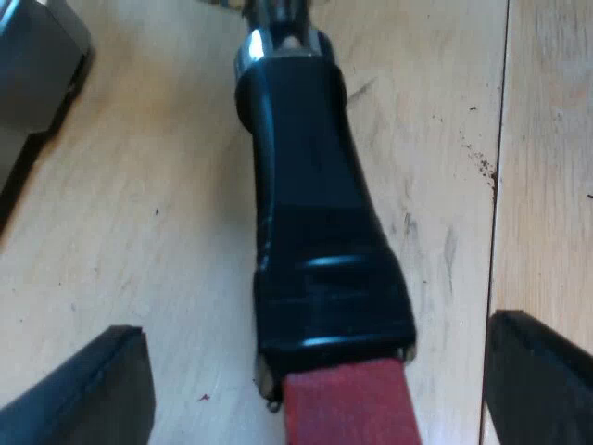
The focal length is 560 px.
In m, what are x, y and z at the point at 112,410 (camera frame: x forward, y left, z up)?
(0.100, 0.034, -0.031)

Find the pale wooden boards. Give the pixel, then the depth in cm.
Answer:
[139, 213], 30.0 cm

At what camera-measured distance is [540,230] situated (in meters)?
0.29

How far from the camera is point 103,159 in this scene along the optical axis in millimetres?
315

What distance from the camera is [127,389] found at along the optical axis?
0.347 feet

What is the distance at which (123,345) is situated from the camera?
0.10 meters

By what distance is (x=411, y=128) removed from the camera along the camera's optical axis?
1.057 ft

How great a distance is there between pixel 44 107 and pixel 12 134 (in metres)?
0.03

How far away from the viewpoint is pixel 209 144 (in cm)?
32.0

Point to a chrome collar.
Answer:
[278,42]

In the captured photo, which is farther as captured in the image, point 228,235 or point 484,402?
point 228,235

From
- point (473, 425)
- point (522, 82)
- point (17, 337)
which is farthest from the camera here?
point (522, 82)

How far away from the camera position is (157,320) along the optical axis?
0.895ft

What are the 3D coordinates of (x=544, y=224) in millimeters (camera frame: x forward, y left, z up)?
(293, -124, 6)

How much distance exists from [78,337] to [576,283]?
24.2 cm

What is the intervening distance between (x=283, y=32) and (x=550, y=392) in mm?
149

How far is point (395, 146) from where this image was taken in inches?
12.48

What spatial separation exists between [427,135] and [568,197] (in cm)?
8.1

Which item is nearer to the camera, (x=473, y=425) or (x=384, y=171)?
(x=473, y=425)
